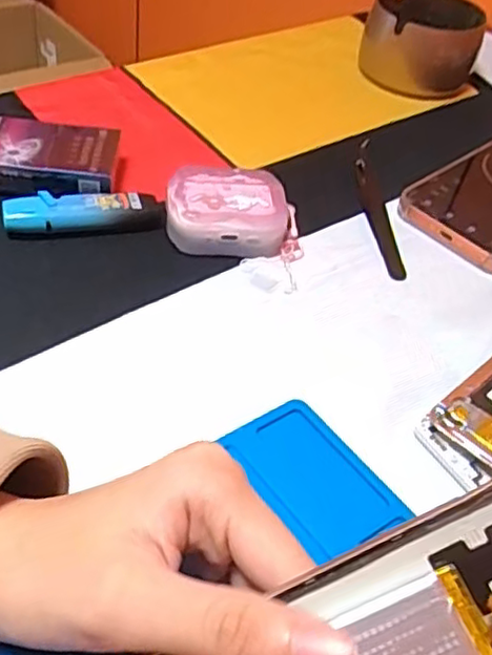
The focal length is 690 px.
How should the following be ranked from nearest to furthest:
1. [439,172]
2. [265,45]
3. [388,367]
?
[388,367] → [439,172] → [265,45]

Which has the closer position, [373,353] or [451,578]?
[451,578]

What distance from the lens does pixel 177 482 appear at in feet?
0.59

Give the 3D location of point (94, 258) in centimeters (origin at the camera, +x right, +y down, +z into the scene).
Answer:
(-8.1, -3.7, 36.8)

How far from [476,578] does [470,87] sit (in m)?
0.48

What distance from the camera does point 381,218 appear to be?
1.391 ft

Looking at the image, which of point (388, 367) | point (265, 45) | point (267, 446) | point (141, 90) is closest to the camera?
point (267, 446)

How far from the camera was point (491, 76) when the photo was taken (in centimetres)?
57.4

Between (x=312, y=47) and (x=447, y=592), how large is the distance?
1.654 feet

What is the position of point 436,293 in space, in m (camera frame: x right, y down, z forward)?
(0.103, -0.018, 0.383)

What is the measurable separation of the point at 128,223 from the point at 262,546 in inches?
9.72

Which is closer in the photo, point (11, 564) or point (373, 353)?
point (11, 564)

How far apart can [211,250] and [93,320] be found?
8.0 cm

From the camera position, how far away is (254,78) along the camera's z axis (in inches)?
21.54

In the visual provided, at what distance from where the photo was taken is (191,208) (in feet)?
1.20

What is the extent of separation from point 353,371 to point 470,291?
0.299 feet

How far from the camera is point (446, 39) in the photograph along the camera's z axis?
0.53 meters

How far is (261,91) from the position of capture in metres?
0.55

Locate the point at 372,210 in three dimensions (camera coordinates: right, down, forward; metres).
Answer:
(0.076, -0.070, 0.427)

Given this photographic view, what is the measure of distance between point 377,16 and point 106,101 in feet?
0.71

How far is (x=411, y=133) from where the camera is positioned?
1.708 feet

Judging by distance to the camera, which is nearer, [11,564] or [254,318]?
[11,564]

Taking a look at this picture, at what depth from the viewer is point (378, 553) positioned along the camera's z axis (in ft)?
0.55
